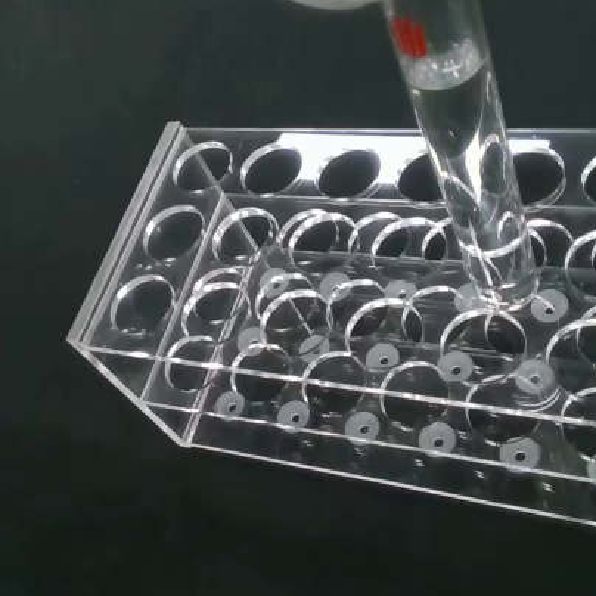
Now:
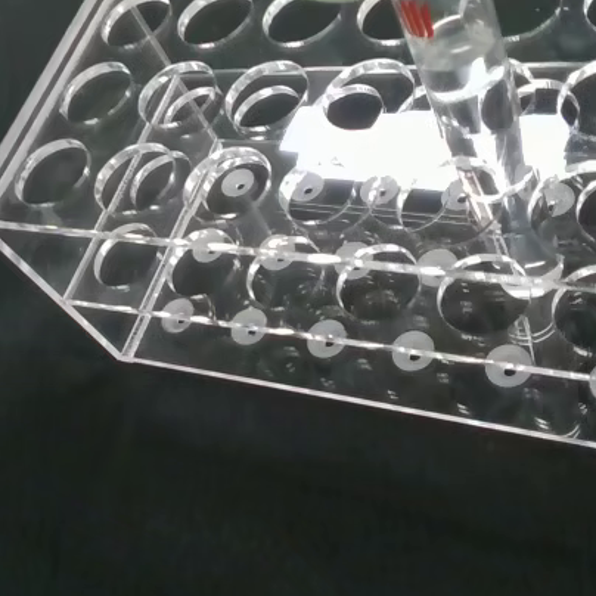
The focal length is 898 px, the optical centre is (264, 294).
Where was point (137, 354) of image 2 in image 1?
[194, 440]
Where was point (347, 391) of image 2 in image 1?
[376, 473]
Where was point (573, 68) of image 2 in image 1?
[576, 234]
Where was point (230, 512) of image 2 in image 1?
[287, 583]
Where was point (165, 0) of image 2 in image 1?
[225, 149]
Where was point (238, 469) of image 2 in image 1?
[290, 545]
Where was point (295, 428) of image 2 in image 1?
[339, 508]
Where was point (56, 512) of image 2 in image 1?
[129, 584]
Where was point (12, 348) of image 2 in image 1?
[74, 434]
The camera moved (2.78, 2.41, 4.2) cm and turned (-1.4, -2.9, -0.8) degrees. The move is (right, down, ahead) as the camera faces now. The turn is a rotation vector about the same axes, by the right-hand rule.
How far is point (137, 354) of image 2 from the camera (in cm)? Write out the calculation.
In image 1: (194, 440)
Lens distortion: small
With the camera's turn undone = (194, 440) rotated by (1.4, 2.9, 0.8) degrees = (238, 417)
Disparity in x = 238 - 137 = 101 px
Pixels from centre = 238 - 264 = -26 px
Depth = (focal length * move right - pixels from centre * move ahead) / disparity = (898 * 2.78 - (-26) * 4.2) / 101 = (2496.44 - (-109.2)) / 101 = 2605.64 / 101 = 25.8 cm
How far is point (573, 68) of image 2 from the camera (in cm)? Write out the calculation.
In image 1: (576, 234)
Lens distortion: small
With the camera's turn undone = (576, 234) rotated by (1.4, 2.9, 0.8) degrees = (630, 215)
Disparity in y = 215 - 68 = 147 px
Pixels from centre = 215 - 294 = -79 px
Depth = (focal length * move down - pixels from centre * move ahead) / disparity = (898 * 2.41 - (-79) * 4.2) / 147 = (2164.18 - (-331.8)) / 147 = 2495.98 / 147 = 17.0 cm
